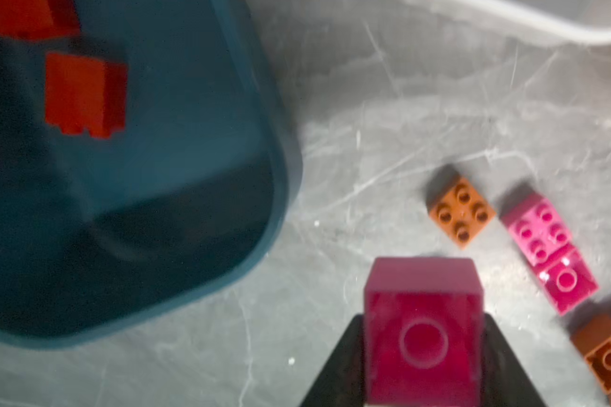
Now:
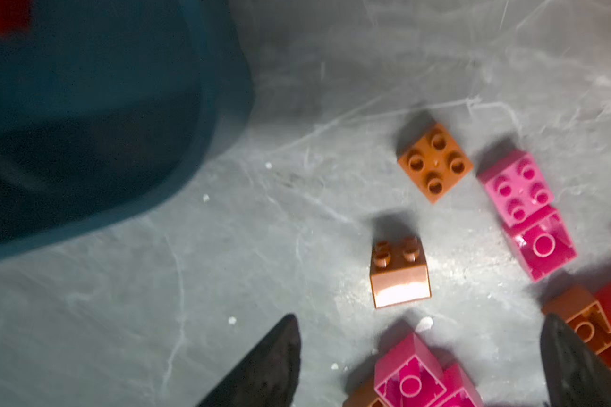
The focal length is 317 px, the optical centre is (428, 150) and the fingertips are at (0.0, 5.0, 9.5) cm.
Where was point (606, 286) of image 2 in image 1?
out of view
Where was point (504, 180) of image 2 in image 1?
[525, 224]
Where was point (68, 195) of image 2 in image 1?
[158, 262]
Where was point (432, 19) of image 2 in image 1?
[450, 85]
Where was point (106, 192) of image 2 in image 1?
[187, 257]
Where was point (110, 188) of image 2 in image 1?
[190, 254]
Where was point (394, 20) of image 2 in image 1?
[417, 89]
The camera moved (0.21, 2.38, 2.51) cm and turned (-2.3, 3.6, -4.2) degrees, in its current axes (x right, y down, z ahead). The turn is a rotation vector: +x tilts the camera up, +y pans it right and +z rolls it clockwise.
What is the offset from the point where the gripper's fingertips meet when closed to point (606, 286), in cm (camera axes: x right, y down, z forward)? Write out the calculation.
In image 1: out of view, so can't triangulate
Depth by eye ≈ 22.1 cm
Right of the camera ≈ 12.5 cm
Down from the camera ≈ 8.9 cm
From the fingertips = (right, down, depth) - fingertips = (12.5, 8.9, 22.1) - (0.0, 5.0, 9.5) = (12.5, 3.9, 12.6) cm
Between the fingers? no
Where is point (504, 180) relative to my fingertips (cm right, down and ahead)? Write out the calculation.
In image 1: (525, 224)
Lens distortion: small, but non-square pixels can throw off triangulation
Depth by eye ≈ 18.0 cm
Right of the camera = (x - centre x) · depth / focal length = (504 - 428) · 18.0 / 317 = 4.3 cm
Down from the camera = (y - centre y) · depth / focal length = (180 - 150) · 18.0 / 317 = 1.7 cm
From the fingertips = (right, down, depth) - fingertips = (4.3, 1.7, 18.0) - (0.0, 5.0, 9.5) = (4.3, -3.3, 8.5) cm
Between the fingers? no
